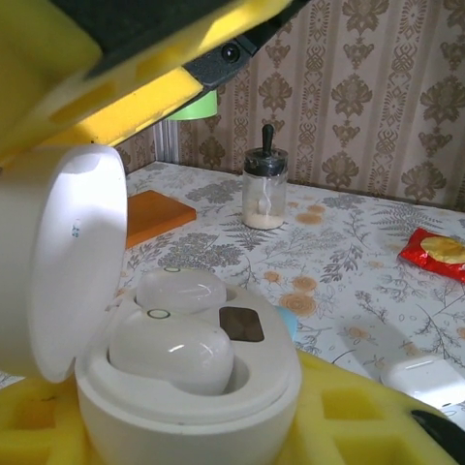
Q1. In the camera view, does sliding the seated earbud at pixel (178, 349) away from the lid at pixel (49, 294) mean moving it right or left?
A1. right

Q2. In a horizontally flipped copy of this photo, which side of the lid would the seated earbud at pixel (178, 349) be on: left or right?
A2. left

